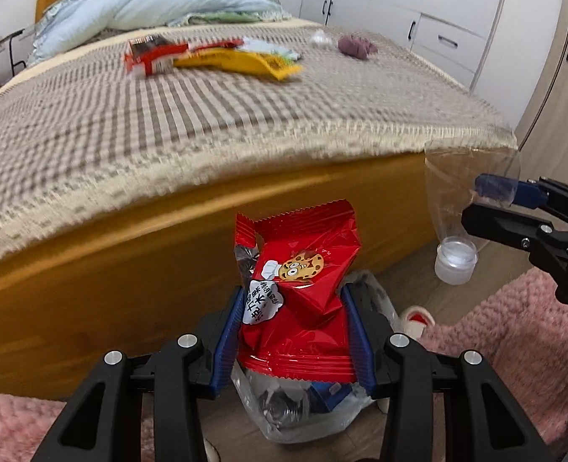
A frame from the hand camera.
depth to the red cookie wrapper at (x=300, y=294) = 10.2cm
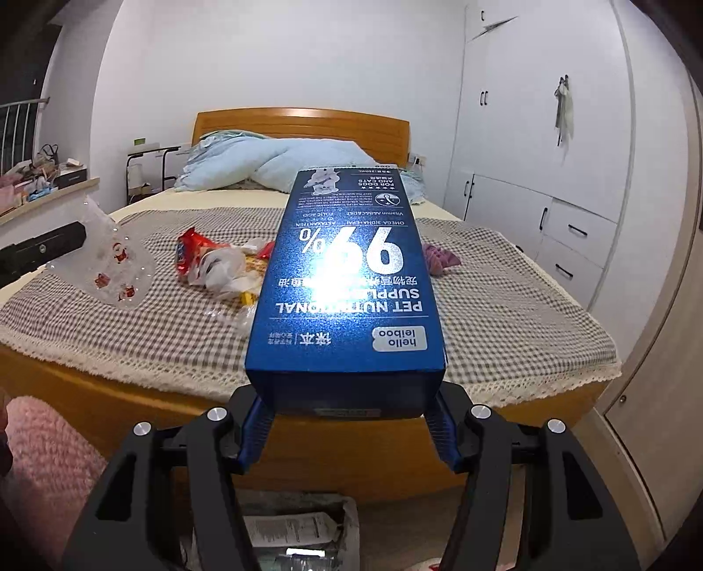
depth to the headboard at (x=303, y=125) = 181.8cm
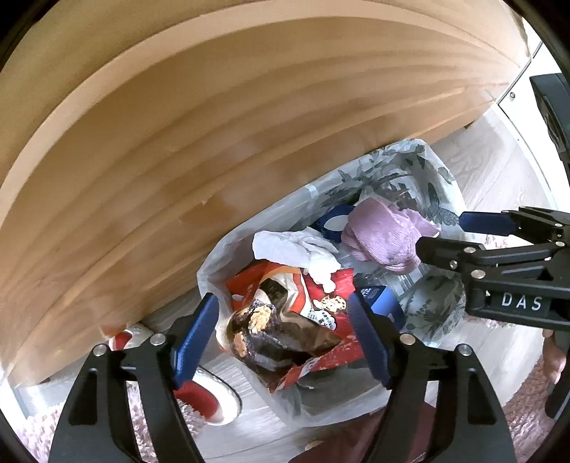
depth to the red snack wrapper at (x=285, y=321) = 13.1cm
